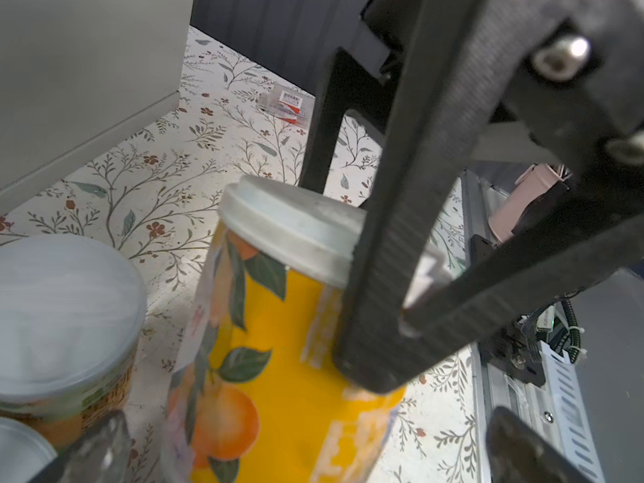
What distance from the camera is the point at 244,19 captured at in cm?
64.3

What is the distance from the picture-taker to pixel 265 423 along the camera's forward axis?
0.08 meters

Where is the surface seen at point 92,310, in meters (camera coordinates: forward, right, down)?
(0.159, -0.103, 0.029)

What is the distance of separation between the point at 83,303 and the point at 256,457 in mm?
120

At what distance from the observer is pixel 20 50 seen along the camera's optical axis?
20.8cm

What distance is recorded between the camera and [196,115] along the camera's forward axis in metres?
0.44

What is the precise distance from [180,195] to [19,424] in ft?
0.76

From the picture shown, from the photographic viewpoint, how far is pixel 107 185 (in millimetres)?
315

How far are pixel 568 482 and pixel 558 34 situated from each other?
0.07 metres

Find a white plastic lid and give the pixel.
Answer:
[300, 216]

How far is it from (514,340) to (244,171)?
34.1cm

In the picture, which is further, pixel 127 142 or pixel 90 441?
pixel 127 142

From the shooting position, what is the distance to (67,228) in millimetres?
273

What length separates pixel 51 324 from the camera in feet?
0.48

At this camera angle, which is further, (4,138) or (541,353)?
(541,353)

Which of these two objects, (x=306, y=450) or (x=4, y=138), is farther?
(x=4, y=138)

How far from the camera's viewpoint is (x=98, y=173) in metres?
0.32

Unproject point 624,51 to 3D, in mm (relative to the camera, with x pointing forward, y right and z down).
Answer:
(47, 39, -23)
